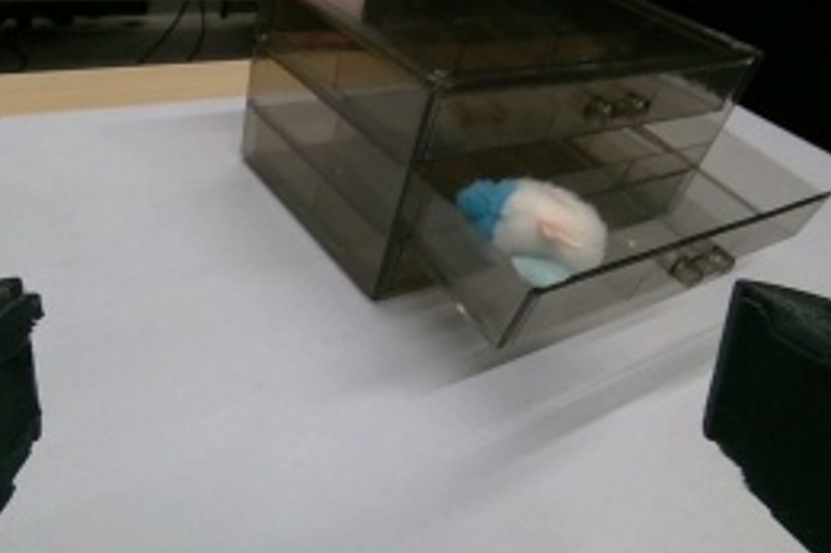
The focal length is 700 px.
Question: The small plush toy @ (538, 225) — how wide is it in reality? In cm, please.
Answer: 4.8 centimetres

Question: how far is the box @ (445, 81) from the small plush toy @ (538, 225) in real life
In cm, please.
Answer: 6.3 centimetres

